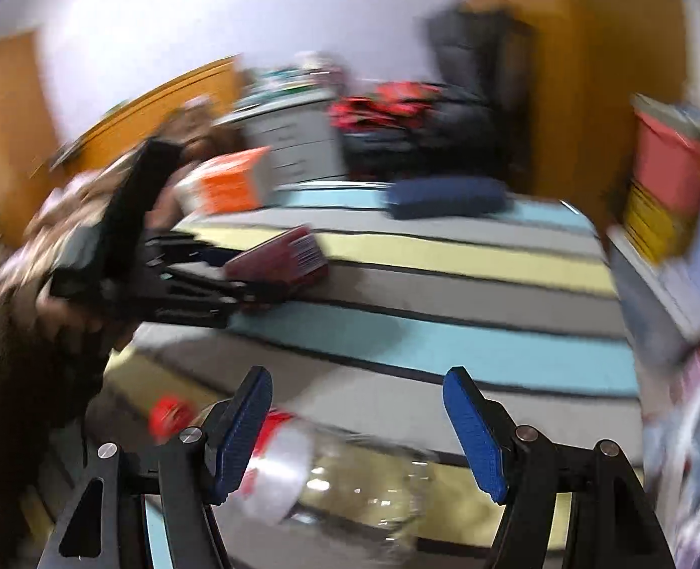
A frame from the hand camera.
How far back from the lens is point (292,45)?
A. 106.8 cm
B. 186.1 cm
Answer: A. 106.8 cm
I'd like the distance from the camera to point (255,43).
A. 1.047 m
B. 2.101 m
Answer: A. 1.047 m
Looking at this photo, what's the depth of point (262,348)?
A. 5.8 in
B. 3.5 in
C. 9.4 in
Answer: C. 9.4 in
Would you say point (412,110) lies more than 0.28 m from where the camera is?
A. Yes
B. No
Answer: A. Yes
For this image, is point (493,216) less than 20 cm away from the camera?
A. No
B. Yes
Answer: A. No
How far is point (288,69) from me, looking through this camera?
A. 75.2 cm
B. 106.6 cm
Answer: B. 106.6 cm
